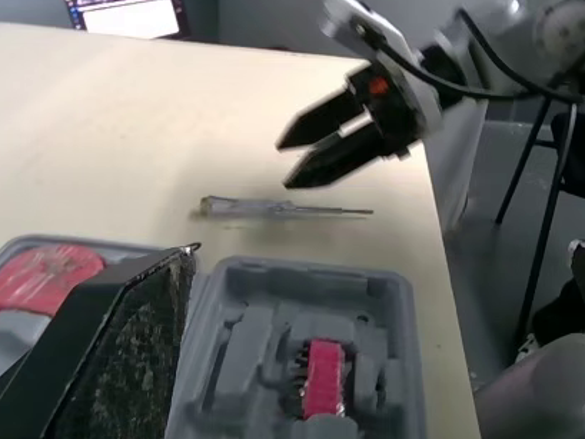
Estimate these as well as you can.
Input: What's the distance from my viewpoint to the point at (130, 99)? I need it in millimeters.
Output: 571 mm.
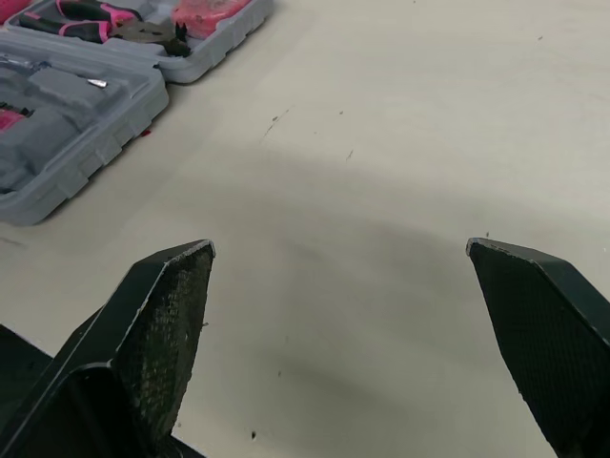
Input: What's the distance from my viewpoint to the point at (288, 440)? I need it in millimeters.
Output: 114 mm.
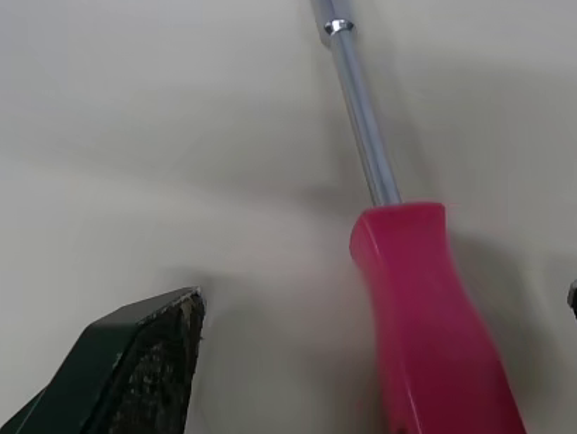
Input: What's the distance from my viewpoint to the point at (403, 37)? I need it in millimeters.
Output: 131 mm.
